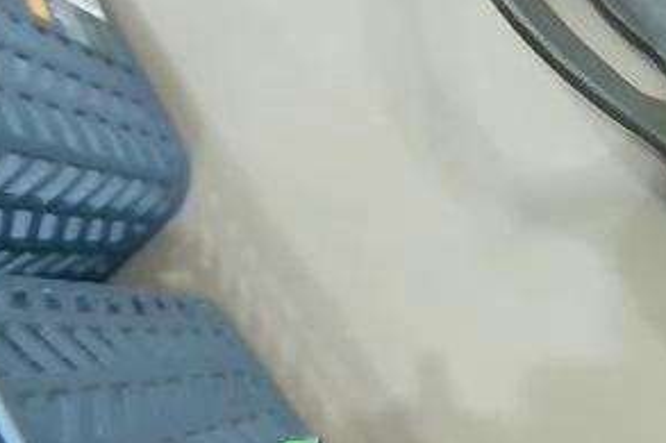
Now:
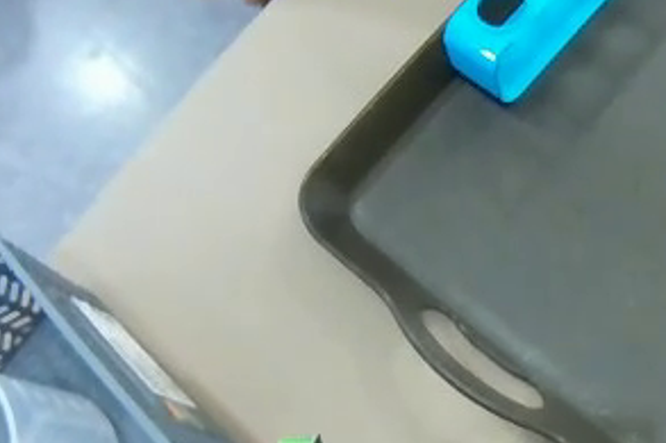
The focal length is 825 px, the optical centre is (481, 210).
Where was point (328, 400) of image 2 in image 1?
[303, 32]
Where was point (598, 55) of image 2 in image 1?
out of view
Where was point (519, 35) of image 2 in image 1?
out of view
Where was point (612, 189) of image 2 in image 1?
out of view
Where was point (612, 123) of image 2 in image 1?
out of view
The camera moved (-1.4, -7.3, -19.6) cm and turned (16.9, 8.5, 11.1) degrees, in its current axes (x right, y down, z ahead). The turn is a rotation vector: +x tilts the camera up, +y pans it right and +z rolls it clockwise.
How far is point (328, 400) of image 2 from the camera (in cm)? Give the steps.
Match in image 1: (303, 32)
Lens distortion: small
With the camera's turn undone = (303, 32) rotated by (-16.9, -8.5, -11.1) degrees = (164, 326)
Shift in x = 164 − 328 = -164 px
Pixels from centre = 164 − 481 = -317 px
Depth = (focal length × move right − pixels from centre × move ahead) / shift = (825 × (-1.4) − (-317) × (-19.6)) / (-164) = (-1155 − 6213.2) / (-164) = -7368.2 / (-164) = 44.9 cm
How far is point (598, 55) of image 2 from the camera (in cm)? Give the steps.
Match in image 1: out of view, so can't triangulate
Estimated depth ≈ 49.6 cm
